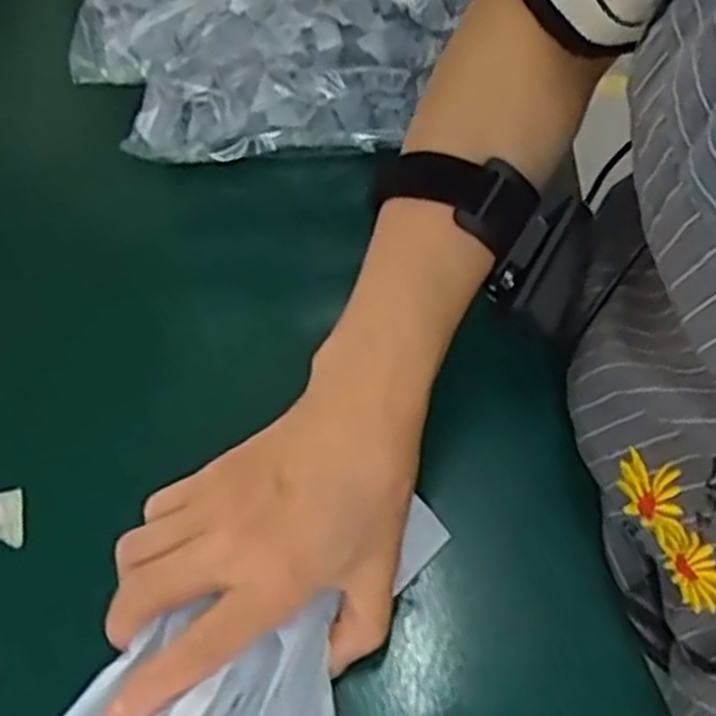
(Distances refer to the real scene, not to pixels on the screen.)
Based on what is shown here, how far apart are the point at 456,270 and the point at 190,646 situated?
6.94 inches

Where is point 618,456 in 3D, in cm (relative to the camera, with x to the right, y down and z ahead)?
(10.4, 3.9, 32.6)

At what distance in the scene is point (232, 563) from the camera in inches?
12.95

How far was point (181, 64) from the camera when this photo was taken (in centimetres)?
44.8

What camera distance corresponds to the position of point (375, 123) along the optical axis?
1.621 feet

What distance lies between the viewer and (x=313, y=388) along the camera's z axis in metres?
0.35

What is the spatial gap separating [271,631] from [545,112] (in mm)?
241

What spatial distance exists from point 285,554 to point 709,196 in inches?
7.95

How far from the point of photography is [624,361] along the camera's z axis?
31.2 centimetres

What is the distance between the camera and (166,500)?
0.36m

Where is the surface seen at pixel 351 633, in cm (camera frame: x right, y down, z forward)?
(-0.1, 11.0, 34.6)

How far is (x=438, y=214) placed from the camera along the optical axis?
34.8cm

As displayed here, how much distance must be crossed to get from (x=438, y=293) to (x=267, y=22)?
0.619 feet

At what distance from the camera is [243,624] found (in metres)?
0.33

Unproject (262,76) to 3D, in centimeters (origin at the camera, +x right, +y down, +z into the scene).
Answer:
(-5.0, -15.6, 47.2)

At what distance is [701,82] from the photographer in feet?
0.73
